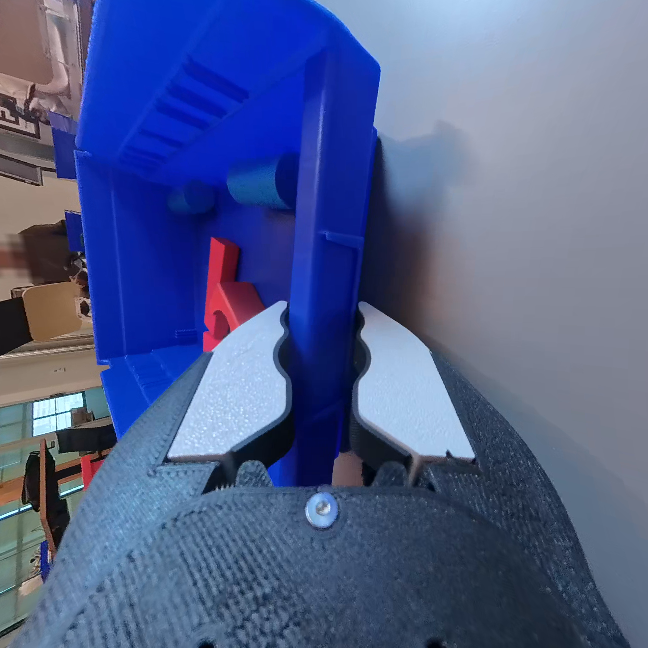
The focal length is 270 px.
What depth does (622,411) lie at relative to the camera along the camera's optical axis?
8.2 cm

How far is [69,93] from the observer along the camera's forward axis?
1.244 metres

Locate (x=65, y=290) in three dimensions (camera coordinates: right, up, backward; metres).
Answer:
(-1.467, 0.189, -1.543)

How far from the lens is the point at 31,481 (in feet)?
7.336

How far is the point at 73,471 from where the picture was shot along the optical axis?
94.95 inches

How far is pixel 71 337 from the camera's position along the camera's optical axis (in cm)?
421.0

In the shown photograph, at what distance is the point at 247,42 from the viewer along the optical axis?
9.7 cm

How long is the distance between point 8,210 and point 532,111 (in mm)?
4777

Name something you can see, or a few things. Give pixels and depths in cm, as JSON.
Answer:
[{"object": "red arch block", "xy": [231, 301], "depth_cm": 20.5}]

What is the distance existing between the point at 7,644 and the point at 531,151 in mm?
6697

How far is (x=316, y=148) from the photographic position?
0.093m

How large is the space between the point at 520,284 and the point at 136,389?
298mm

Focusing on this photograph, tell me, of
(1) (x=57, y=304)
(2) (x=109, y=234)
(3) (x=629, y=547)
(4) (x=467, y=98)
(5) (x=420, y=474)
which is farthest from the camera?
(1) (x=57, y=304)

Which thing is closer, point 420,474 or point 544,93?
point 420,474

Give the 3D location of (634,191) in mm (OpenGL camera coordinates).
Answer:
(87, 37, -76)

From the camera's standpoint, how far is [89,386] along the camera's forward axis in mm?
4140

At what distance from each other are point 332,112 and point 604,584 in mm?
179

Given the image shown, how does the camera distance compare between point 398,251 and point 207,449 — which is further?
point 398,251
